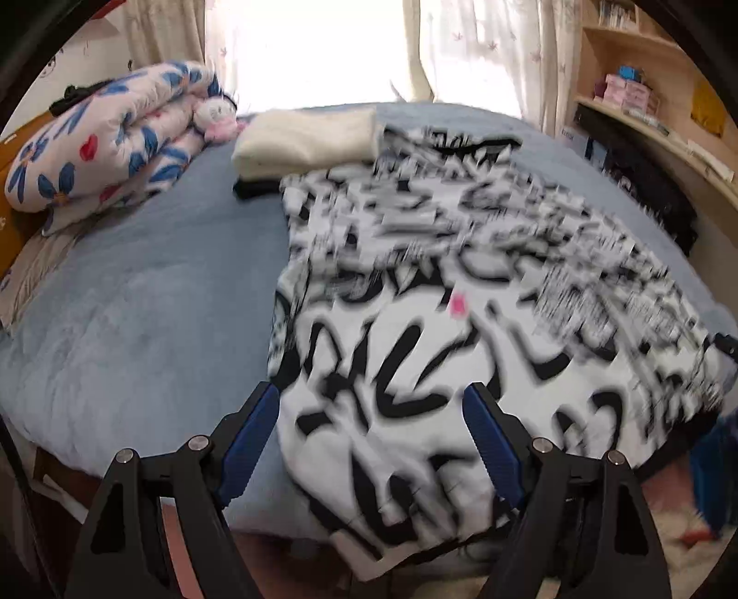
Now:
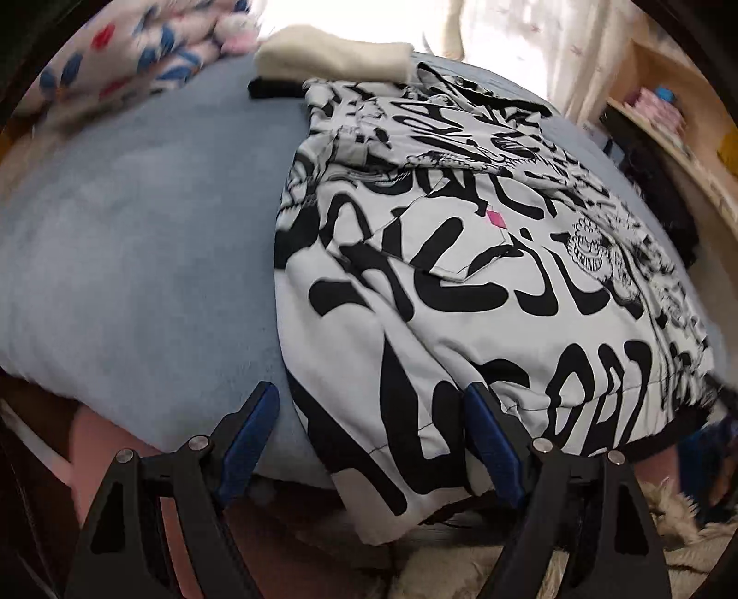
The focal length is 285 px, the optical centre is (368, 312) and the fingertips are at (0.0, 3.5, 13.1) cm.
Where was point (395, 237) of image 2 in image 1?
[361, 358]
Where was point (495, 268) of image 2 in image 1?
[446, 368]
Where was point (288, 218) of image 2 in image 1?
[276, 363]
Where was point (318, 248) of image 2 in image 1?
[301, 382]
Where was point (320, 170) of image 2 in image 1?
[299, 299]
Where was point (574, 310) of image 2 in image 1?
[525, 386]
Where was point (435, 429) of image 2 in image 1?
[394, 503]
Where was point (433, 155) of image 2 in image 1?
[397, 253]
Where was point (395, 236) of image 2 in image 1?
[362, 356]
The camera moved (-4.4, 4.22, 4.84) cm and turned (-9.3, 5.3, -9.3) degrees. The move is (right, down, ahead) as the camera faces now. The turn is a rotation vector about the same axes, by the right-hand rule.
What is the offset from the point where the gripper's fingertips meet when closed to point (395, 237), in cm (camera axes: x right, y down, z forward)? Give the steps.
Same point in image 1: (361, 358)
Lens distortion: small
Corrected for the turn = (361, 358) rotated by (9.3, -5.3, 9.3) degrees = (331, 308)
Disparity in y = 308 - 237 = 71 px
Pixels from centre = 308 - 312 = -4 px
Depth = (focal length × move down - pixels from centre × move ahead) / disparity = (285 × 4.22 - (-4) × 4.84) / 71 = (1202.7 - (-19.36)) / 71 = 1222.06 / 71 = 17.2 cm
Right of the camera = (x - centre x) × depth / focal length = (395 - 368) × 17.2 / 285 = 1.6 cm
Down from the camera = (y - centre y) × depth / focal length = (237 - 312) × 17.2 / 285 = -4.5 cm
From the fingertips = (right, down, depth) - fingertips = (1.6, -4.5, 17.2) - (0.0, 3.5, 13.1) = (1.6, -8.0, 4.1) cm
Between the fingers? no
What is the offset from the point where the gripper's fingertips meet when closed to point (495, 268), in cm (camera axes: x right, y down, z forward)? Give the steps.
Same point in image 1: (446, 368)
Lens distortion: too large to triangulate
Depth ≈ 15.1 cm
Right of the camera ≈ 7.3 cm
Down from the camera ≈ -2.5 cm
From the fingertips = (right, down, depth) - fingertips = (7.3, -2.5, 15.1) - (0.0, 3.5, 13.1) = (7.3, -6.0, 2.0) cm
Between the fingers? no
